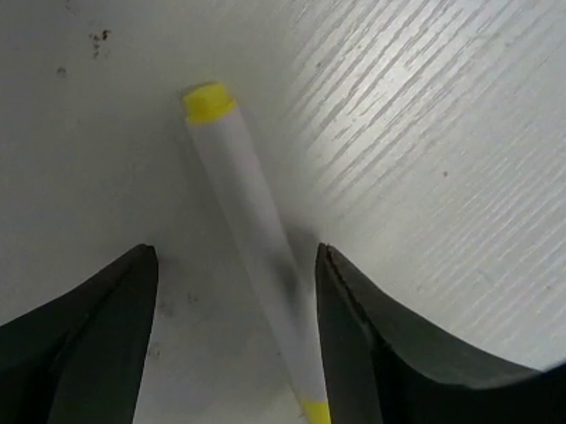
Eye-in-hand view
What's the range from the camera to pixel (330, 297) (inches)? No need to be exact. Maybe 5in.
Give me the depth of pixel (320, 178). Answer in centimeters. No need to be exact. That's 15cm.
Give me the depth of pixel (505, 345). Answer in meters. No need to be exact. Pixel (505, 345) sits about 0.17m away.
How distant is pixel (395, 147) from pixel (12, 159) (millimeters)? Close to 98mm.
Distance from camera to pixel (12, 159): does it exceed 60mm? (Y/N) Y
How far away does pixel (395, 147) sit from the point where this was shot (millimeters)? Its depth is about 146mm.
